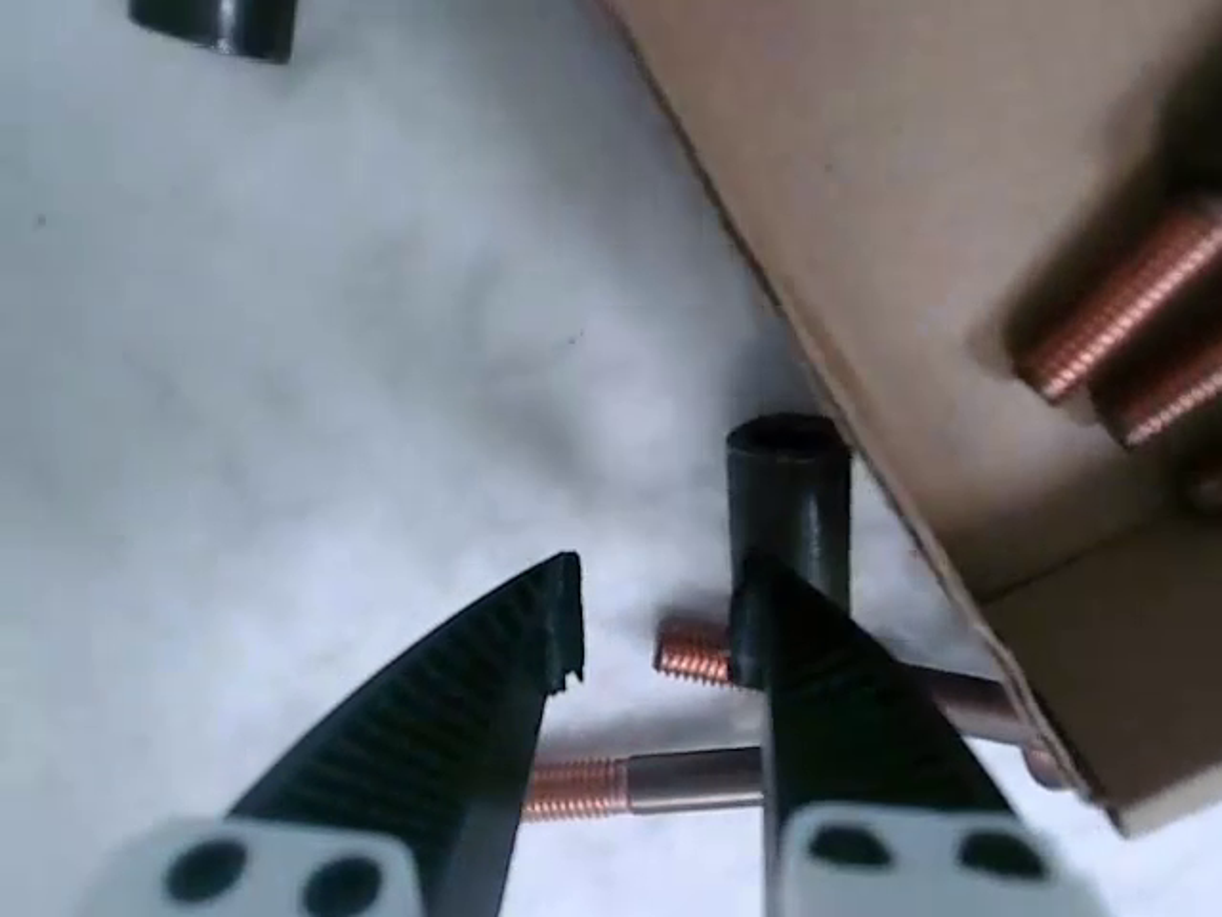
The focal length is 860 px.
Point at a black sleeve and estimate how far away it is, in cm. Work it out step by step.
Location: (789, 499)
Edges: (730, 511), (850, 511)
Apparent size = 850 - 730 = 120 px
Real size ~ 1.7 cm
Distance = focal length * real size / apparent size = 860 * 1.7 / 120 = 12.2 cm
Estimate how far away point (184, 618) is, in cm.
14.1
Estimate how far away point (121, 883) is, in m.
0.070
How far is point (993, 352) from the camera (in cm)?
12.9
